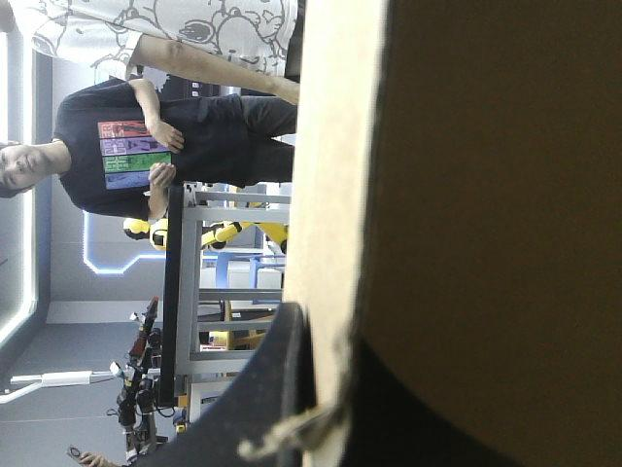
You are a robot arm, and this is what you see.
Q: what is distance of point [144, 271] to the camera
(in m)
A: 5.130 m
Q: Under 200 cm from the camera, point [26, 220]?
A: No
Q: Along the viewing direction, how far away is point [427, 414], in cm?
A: 7.0 cm
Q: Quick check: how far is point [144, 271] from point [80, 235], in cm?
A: 74.0 cm
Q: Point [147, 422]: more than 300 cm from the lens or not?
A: No
